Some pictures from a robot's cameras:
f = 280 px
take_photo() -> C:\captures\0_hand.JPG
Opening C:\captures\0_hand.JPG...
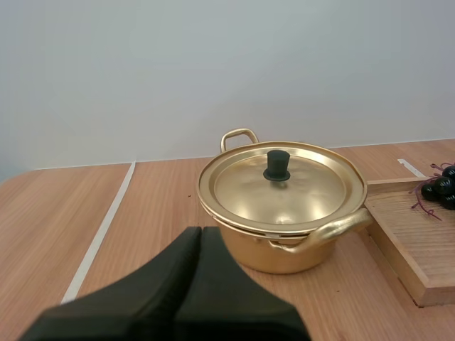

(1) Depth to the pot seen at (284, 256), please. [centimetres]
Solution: That's 24.5cm.
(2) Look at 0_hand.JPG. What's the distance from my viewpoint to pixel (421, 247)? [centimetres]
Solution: It's roughly 27.8cm from the lens.
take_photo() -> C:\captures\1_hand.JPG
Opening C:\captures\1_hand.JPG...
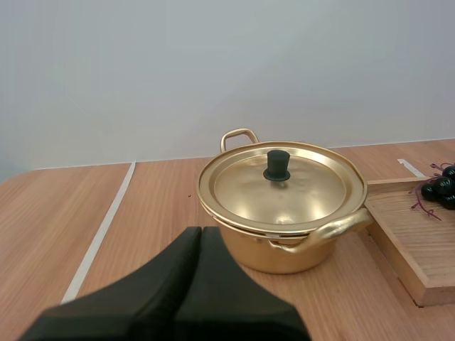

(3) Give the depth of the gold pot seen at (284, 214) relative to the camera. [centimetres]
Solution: It's roughly 23.7cm from the lens.
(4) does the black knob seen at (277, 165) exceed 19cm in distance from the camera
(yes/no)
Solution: Yes.
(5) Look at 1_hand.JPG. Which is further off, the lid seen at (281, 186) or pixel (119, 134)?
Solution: Probably pixel (119, 134).
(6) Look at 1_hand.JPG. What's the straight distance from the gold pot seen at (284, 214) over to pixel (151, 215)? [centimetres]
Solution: 20.0cm
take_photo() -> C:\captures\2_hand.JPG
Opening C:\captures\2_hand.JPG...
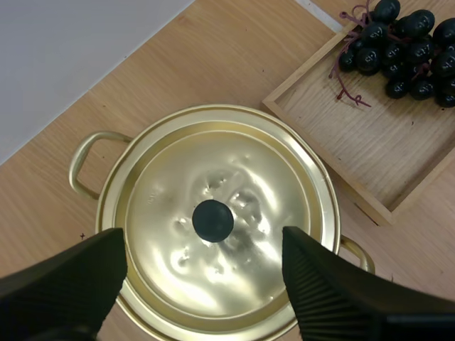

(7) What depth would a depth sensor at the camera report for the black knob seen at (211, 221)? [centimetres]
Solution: Estimated at 16.8cm.
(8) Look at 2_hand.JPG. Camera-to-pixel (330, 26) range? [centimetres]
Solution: 30.1cm or so.
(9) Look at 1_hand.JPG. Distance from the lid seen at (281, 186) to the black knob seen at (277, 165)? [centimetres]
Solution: Around 2.1cm, point to point.
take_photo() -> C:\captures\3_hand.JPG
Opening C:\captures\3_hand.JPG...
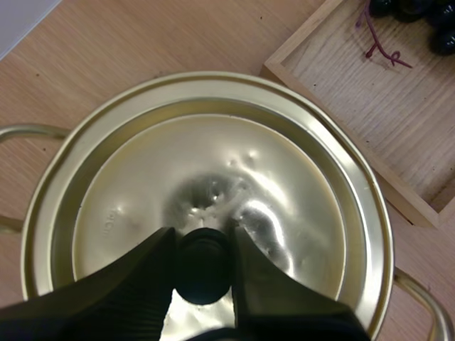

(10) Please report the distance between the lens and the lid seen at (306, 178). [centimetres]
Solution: 13.8cm from the camera.
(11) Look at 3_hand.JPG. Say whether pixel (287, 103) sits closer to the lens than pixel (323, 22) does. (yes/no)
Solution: Yes.
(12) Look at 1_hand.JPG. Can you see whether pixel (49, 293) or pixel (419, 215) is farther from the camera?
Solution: Pixel (419, 215) is deeper.
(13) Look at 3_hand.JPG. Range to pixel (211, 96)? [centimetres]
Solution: It's 13.3cm away.
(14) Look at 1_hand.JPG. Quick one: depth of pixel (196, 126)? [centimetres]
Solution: Somewhere near 47.1cm.
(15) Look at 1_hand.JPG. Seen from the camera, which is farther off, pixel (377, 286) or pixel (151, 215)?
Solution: My answer is pixel (151, 215).
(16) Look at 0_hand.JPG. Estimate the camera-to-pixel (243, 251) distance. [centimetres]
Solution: Approximately 25.8cm.
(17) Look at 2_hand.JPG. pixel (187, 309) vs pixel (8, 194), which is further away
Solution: Pixel (8, 194) is farther.
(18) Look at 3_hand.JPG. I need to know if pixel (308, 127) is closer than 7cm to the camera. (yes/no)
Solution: No.
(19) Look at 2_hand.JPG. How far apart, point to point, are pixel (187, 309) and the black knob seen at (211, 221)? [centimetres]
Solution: approx 6.9cm
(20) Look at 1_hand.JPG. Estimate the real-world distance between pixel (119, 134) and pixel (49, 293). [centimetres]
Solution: The distance is about 27.1cm.
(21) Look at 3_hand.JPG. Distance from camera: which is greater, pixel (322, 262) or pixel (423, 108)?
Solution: Looks like pixel (423, 108).
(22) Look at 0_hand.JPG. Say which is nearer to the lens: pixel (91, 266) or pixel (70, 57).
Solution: Closer: pixel (91, 266)
